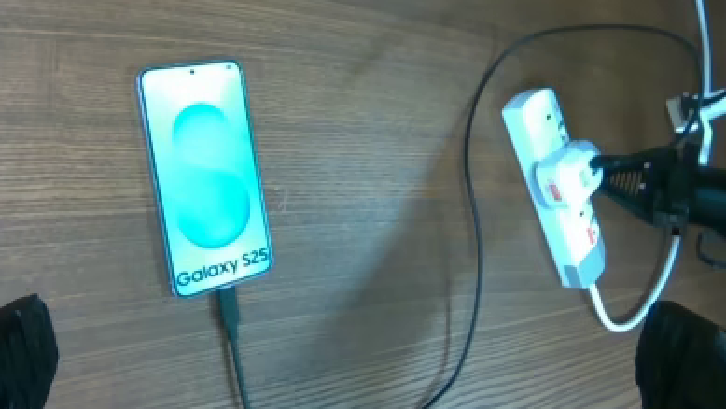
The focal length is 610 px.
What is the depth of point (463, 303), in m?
0.52
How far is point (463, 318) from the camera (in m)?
0.52
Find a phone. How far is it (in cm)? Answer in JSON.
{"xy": [195, 114], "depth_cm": 38.4}
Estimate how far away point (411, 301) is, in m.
0.49
